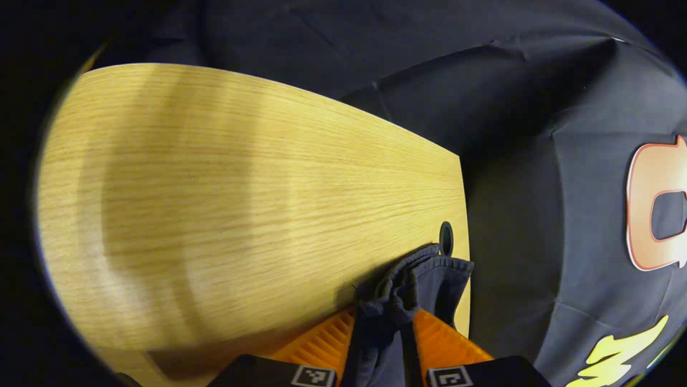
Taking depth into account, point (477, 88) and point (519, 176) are 0.216 m apart.
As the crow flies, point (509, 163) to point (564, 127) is 0.131 m.
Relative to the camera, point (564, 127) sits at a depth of 0.231 m.
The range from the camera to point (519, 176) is 0.295 m.
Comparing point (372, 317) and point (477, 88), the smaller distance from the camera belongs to point (372, 317).
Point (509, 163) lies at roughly 0.310 m from the camera.
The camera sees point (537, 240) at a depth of 0.264 m.
